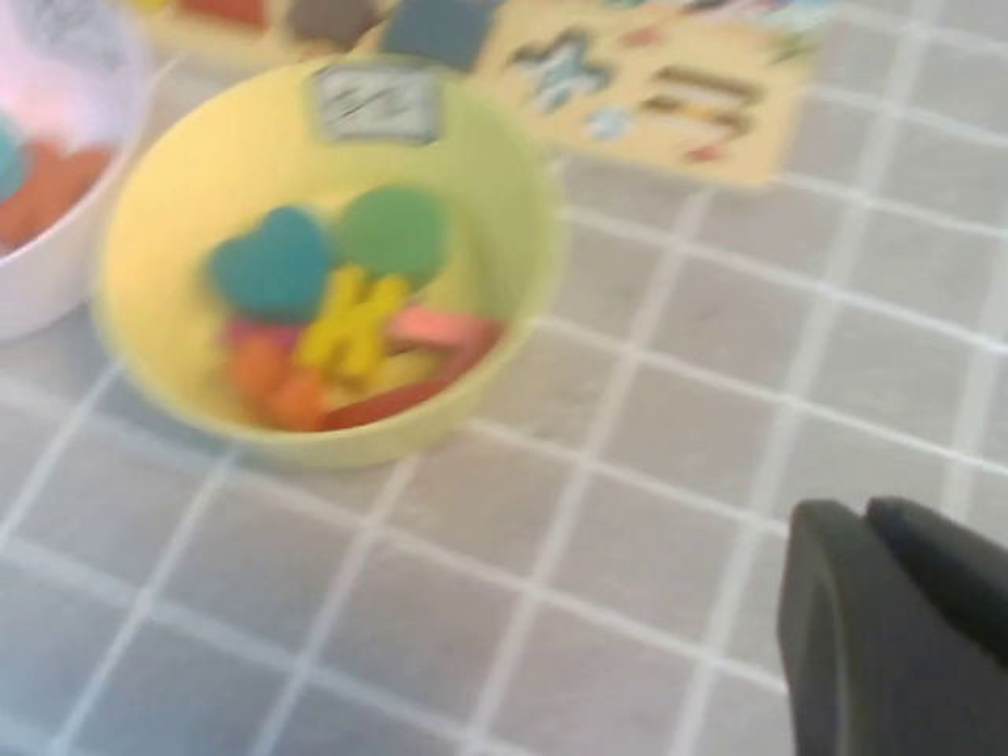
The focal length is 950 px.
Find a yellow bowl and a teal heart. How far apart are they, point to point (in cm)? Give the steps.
Yellow bowl: pixel (249, 153), depth ≈ 29.3 cm
Teal heart: pixel (271, 271), depth ≈ 27.3 cm
Difference in the image plane ≈ 4.0 cm
Depth difference = 29.3 - 27.3 = 2.0 cm
Distance = √(difference in the image plane² + depth difference²) = √(4.0² + 2.0²) = 4.5 cm
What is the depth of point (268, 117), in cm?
28.8
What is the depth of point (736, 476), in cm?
26.5
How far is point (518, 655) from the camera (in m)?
0.245
